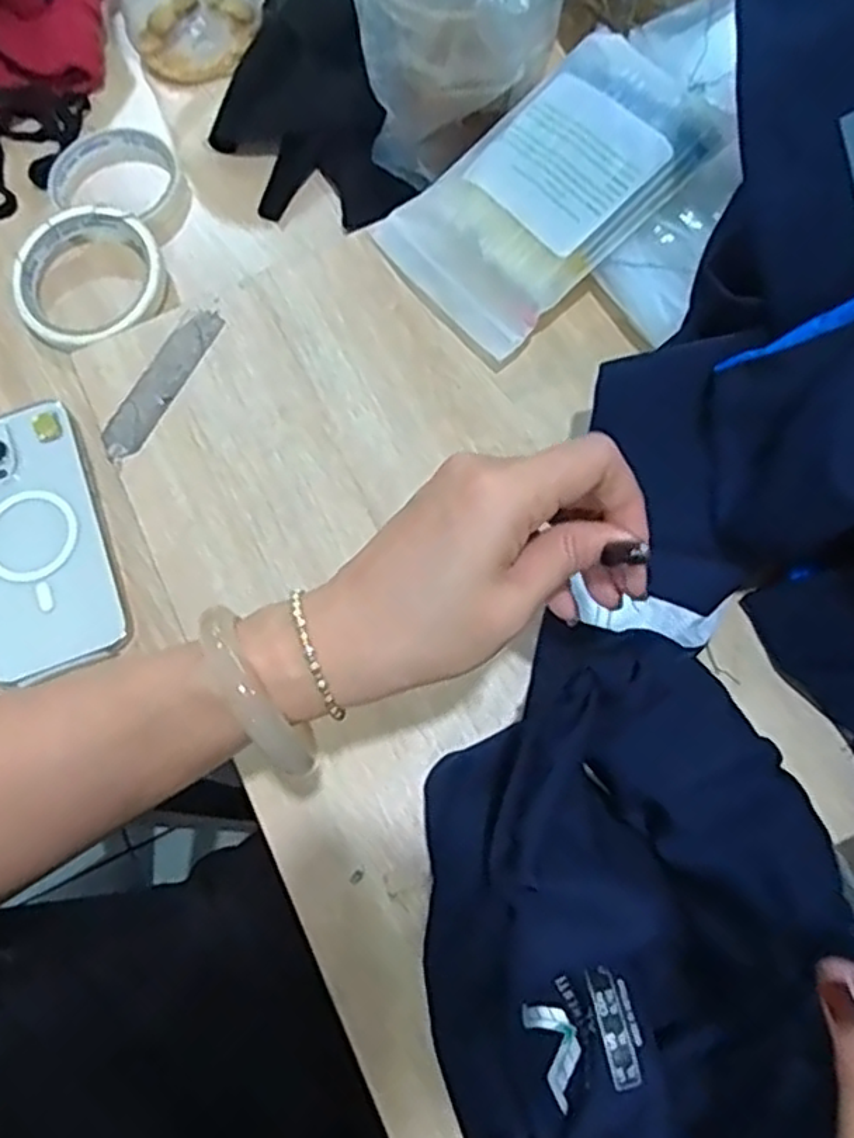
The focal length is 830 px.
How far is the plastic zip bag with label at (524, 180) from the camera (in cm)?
45.4
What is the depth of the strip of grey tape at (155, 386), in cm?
46.3
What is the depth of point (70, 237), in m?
0.512
